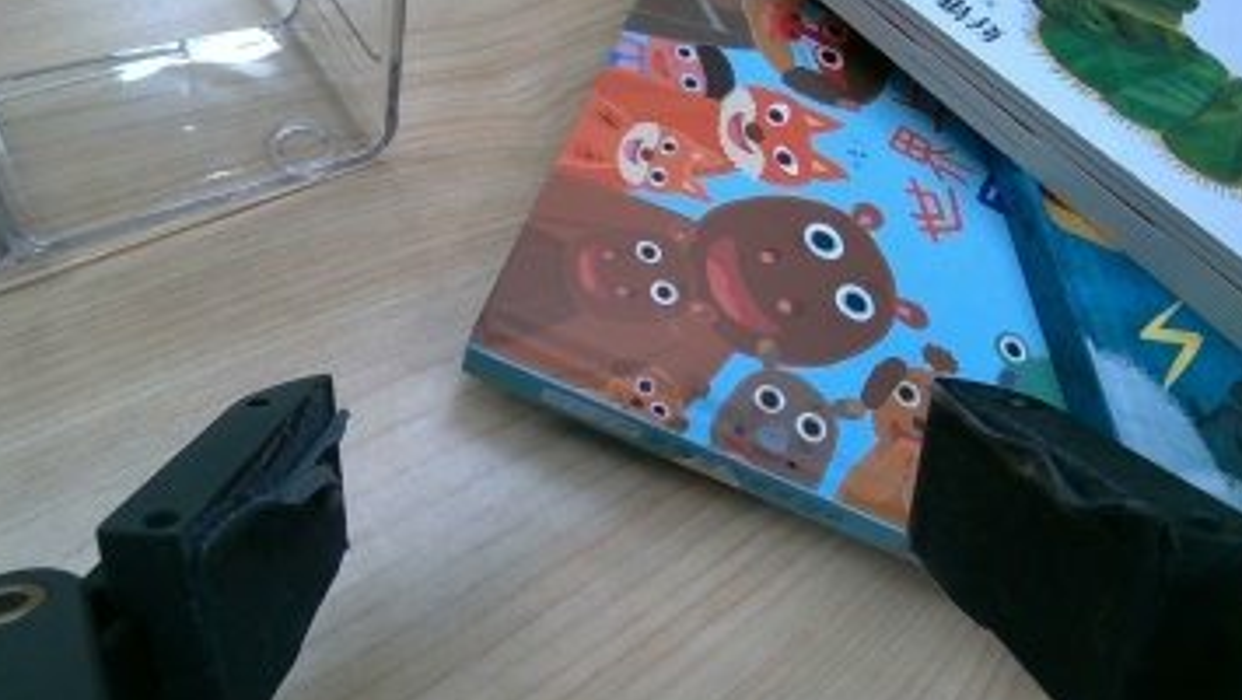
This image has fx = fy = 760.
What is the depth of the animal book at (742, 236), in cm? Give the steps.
Physical span ~ 11.8 cm
Endpoints: (564, 149), (1055, 388)
Span in the image = sqrt((1055 - 564)**2 + (388 - 149)**2) = 546 px
Depth = focal length * physical span / span in the image = 760 * 11.8 / 546 = 16.4 cm
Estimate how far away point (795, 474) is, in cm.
14.1
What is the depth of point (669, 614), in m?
0.15
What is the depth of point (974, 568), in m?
0.08
